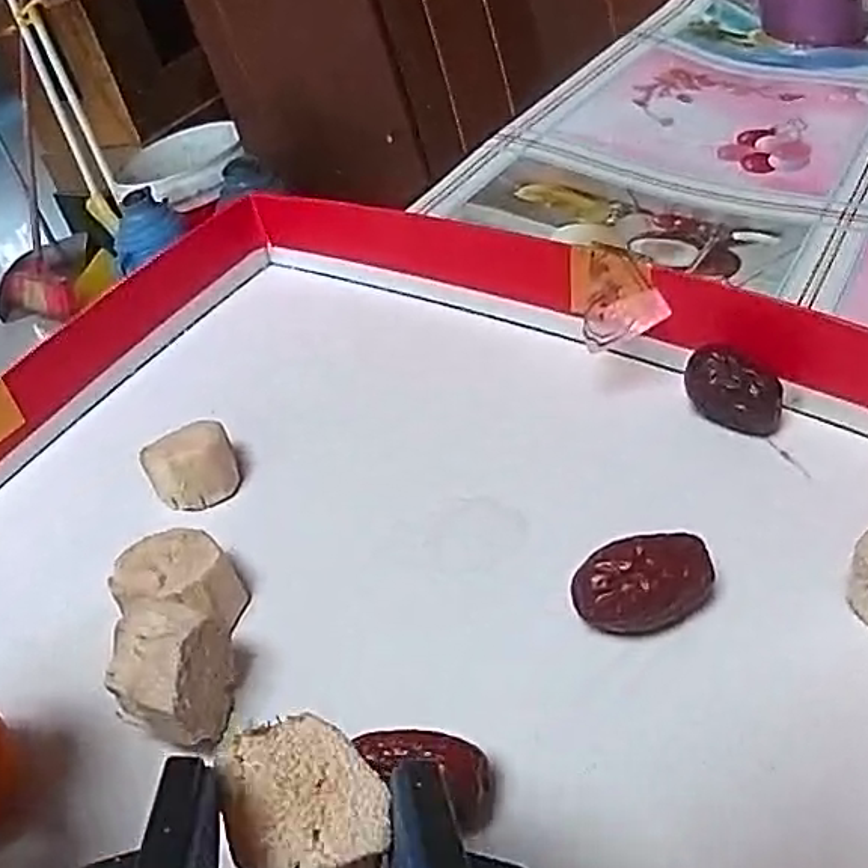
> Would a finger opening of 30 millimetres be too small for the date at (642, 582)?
no
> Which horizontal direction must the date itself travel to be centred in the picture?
left
